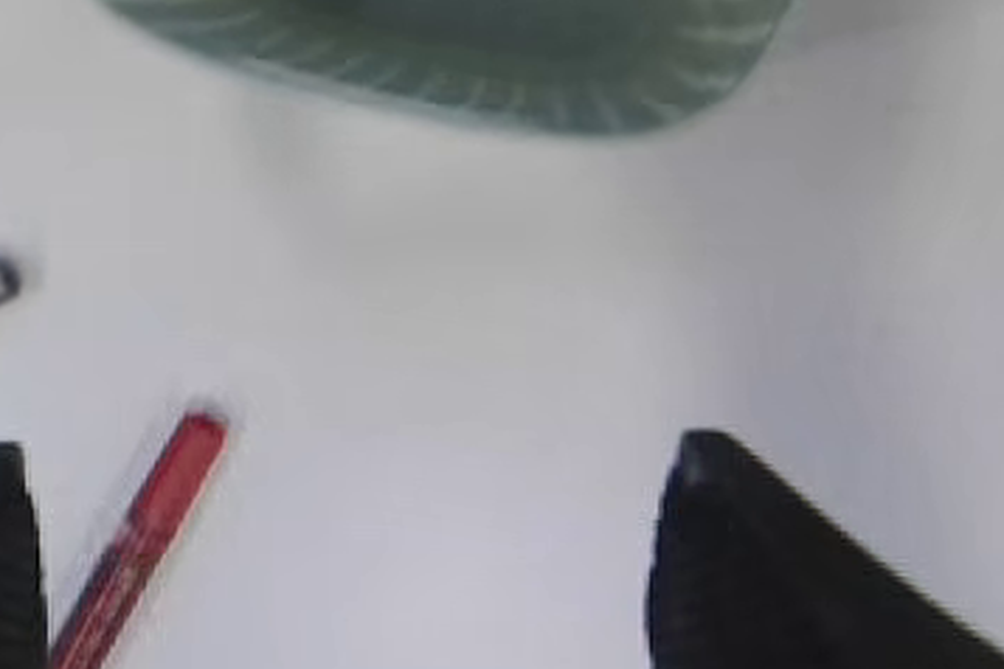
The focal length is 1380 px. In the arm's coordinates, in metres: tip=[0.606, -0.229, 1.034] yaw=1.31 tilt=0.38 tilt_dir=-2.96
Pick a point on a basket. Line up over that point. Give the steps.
Basket: at (487, 43)
Going straight down, the gripper lands at: (474, 207)
Gap right in the picture: about 0.002 m
Gap up in the picture: about 0.042 m
Picture right, in the arm's axes = (cos(yaw), sin(yaw)) = (cos(1.31), sin(1.31)) = (0.258, 0.966)
Picture up, in the arm's axes = (-sin(yaw), cos(yaw)) = (-0.966, 0.258)
Move = gap right * picture right + gap up * picture up = 0.002 * (0.258, 0.966) + 0.042 * (-0.966, 0.258) = (-0.040, 0.013) m
New position = tip + move = (0.606, -0.229) + (-0.040, 0.013) = (0.566, -0.216) m
Length of the move = sqrt((-0.040)^2 + 0.013^2) = 0.042 m
Lined up before moving (within 0.02 m)? 0.042 >= 0.02, so no
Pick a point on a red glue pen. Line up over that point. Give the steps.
Red glue pen: at (122, 588)
Going straight down, the gripper lands at: (474, 207)
Gap right in the picture: about -0.090 m
Gap up in the picture: about -0.100 m
Picture right, in the arm's axes = (cos(yaw), sin(yaw)) = (cos(1.31), sin(1.31)) = (0.258, 0.966)
Picture up, in the arm's axes = (-sin(yaw), cos(yaw)) = (-0.966, 0.258)
Move = gap right * picture right + gap up * picture up = -0.090 * (0.258, 0.966) + (-0.100) * (-0.966, 0.258) = (0.073, -0.113) m
New position = tip + move = (0.606, -0.229) + (0.073, -0.113) = (0.679, -0.342) m
Length of the move = sqrt(0.073^2 + (-0.113)^2) = 0.135 m
Lined up before moving (within 0.02 m)? 0.135 >= 0.02, so no
